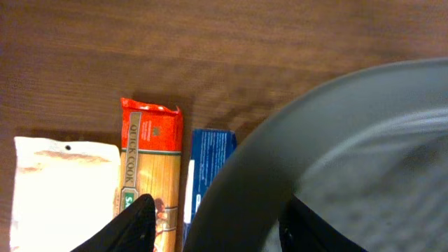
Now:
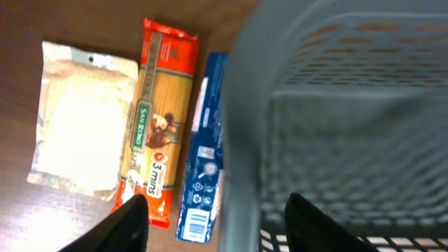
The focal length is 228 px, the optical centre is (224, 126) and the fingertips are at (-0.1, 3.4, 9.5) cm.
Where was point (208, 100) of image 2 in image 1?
[197, 185]
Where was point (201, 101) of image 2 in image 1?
[190, 188]
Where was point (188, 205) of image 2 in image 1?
out of view
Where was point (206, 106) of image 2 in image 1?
[196, 192]
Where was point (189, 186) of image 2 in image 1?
out of view
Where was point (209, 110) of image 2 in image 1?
[200, 197]
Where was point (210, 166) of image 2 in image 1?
out of view
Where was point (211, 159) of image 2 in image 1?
out of view
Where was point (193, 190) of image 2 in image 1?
out of view
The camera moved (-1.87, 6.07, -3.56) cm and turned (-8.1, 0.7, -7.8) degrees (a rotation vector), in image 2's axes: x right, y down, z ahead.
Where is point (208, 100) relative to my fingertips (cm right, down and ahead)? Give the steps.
Same point in image 1: (197, 185)
Lens distortion: small
With the camera's turn undone = (197, 185) rotated by (8.1, -0.7, 7.8) degrees = (189, 148)
Shift in y = 148 − 100 = 48 px
Pixels from centre = 148 − 126 = 22 px
Depth = (focal length × move down − pixels from centre × move ahead) / shift = (228 × 6.07 − 22 × (-3.56)) / 48 = (1383.96 − (-78.32)) / 48 = 1462.28 / 48 = 30.5 cm
Right of the camera = (x − centre x) × depth / focal length = (208 − 224) × 30.5 / 228 = -2.1 cm
Down from the camera = (y − centre y) × depth / focal length = (100 − 126) × 30.5 / 228 = -3.5 cm
Offset = (right, down, depth) − fingertips = (-2.1, -3.5, 30.5) − (-0.1, 3.4, 9.5) = (-2.0, -6.9, 21.0) cm
Would the fingertips close on that exact spot? no
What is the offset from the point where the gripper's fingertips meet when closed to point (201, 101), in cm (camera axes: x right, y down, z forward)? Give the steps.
Same point in image 1: (190, 188)
Lens distortion: small
With the camera's turn undone = (190, 188) rotated by (8.1, -0.7, 7.8) degrees = (182, 149)
Shift in y = 149 − 101 = 48 px
Pixels from centre = 149 − 126 = 23 px
Depth = (focal length × move down − pixels from centre × move ahead) / shift = (228 × 6.07 − 23 × (-3.56)) / 48 = (1383.96 − (-81.88)) / 48 = 1465.84 / 48 = 30.5 cm
Right of the camera = (x − centre x) × depth / focal length = (201 − 224) × 30.5 / 228 = -3.1 cm
Down from the camera = (y − centre y) × depth / focal length = (101 − 126) × 30.5 / 228 = -3.3 cm
Offset = (right, down, depth) − fingertips = (-3.1, -3.3, 30.5) − (-0.1, 3.4, 9.5) = (-3.0, -6.7, 21.0) cm
Would the fingertips close on that exact spot? no
